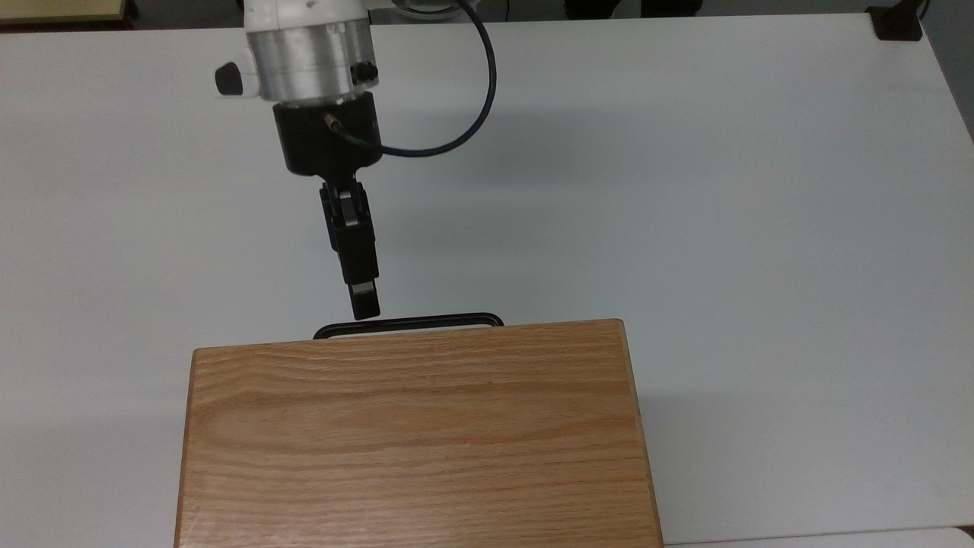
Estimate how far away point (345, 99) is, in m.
0.494
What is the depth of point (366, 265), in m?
0.526
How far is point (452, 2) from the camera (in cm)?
54.2
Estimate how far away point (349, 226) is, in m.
0.490
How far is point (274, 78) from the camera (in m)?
0.474
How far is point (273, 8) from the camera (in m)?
0.454
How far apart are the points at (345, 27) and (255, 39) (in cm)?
6.4
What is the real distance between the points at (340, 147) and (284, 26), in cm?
8.9
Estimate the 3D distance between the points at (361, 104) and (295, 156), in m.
0.063
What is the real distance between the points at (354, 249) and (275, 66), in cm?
13.9
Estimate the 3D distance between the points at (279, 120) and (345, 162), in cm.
5.8
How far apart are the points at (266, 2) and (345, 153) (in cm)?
11.2
